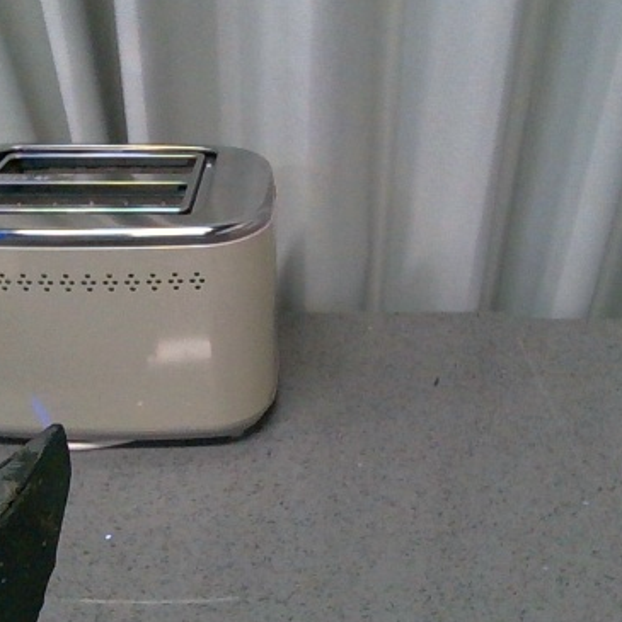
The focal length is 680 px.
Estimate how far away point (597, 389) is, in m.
0.563
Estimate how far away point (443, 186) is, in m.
0.612
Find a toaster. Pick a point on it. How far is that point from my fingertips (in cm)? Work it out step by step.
Where the fingertips would meet: pixel (332, 443), depth ≈ 10.0 cm
Toaster: pixel (91, 290), depth ≈ 42.3 cm
Forward = object depth − fingertip depth = 42.3 − 10.0 = 32.3 cm
Right of the fingertips ≈ -12.5 cm
Down from the fingertips ≈ -2.3 cm
Total distance = √(forward² + right² + down²) = √(32.3² + (-12.5)² + (-2.3)²) = 34.7 cm
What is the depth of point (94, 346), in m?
0.446
